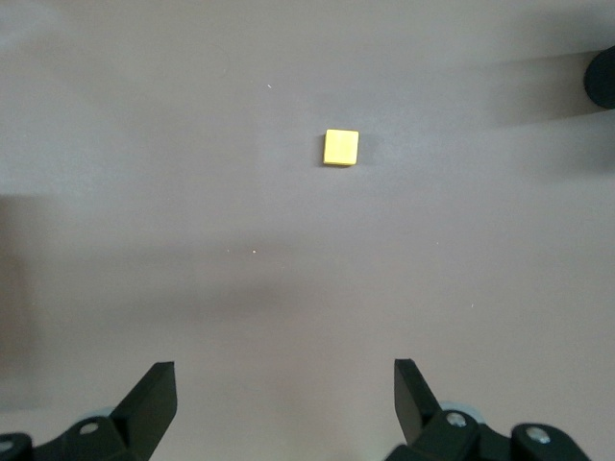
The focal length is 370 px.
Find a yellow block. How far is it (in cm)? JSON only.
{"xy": [340, 141], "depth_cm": 57.2}
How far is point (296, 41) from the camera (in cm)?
59.3
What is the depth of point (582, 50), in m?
0.59
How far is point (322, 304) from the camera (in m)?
0.65
